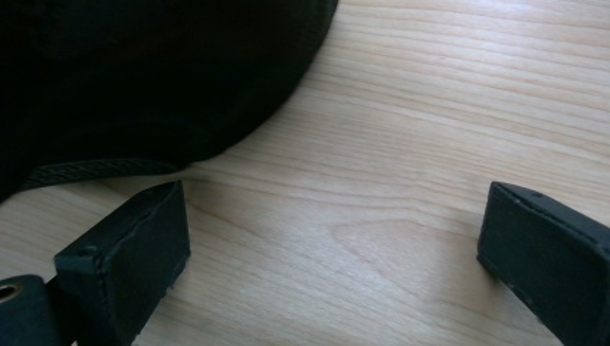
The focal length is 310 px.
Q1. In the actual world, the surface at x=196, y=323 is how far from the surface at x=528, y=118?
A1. About 14.7 centimeters.

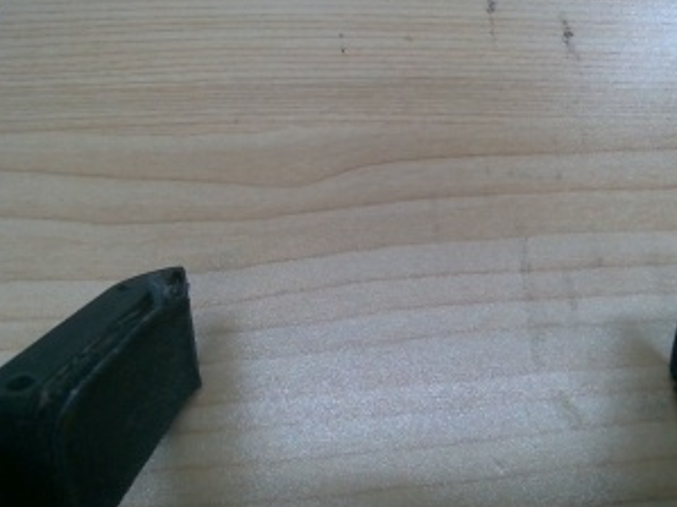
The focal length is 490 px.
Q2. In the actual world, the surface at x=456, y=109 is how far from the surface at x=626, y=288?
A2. About 6.3 centimeters.

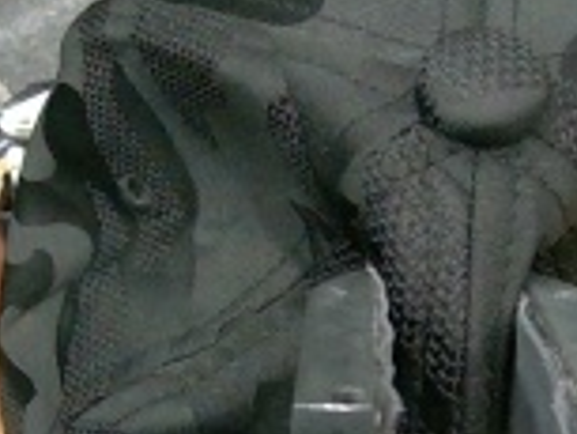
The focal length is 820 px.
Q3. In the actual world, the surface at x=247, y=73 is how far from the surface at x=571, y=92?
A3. About 4.6 centimeters.

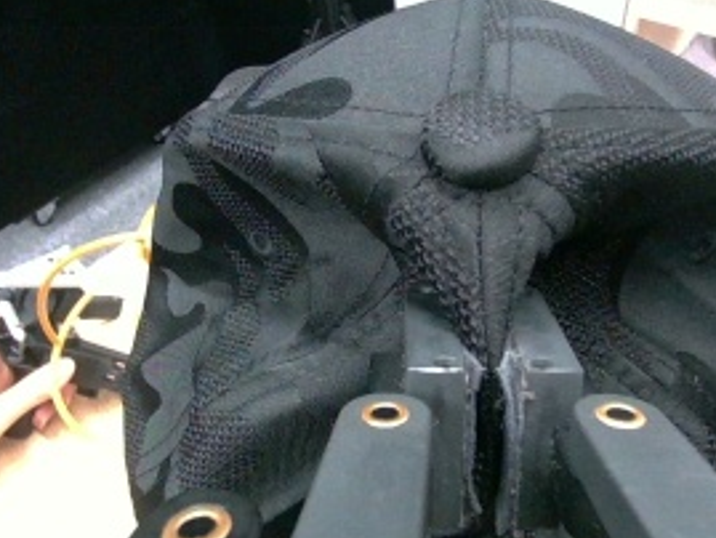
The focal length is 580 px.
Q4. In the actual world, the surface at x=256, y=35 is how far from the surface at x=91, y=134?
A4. About 52.6 centimeters.

